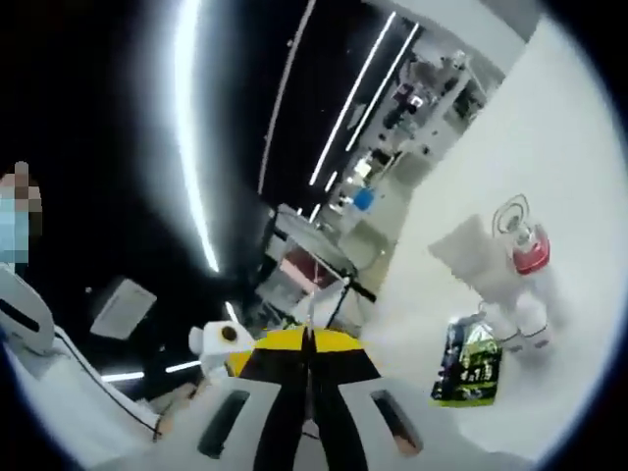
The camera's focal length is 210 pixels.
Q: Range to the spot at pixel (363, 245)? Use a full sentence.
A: The z-distance from the camera to the spot at pixel (363, 245) is 355.3 centimetres.
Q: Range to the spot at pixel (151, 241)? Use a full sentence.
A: The z-distance from the camera to the spot at pixel (151, 241) is 213.3 centimetres.
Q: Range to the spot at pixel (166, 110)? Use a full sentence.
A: The z-distance from the camera to the spot at pixel (166, 110) is 133.3 centimetres.
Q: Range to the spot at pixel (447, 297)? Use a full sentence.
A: The z-distance from the camera to the spot at pixel (447, 297) is 34.1 centimetres.
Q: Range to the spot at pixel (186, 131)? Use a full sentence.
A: The z-distance from the camera to the spot at pixel (186, 131) is 157.4 centimetres.
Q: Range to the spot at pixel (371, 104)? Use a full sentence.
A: The z-distance from the camera to the spot at pixel (371, 104) is 386.7 centimetres.
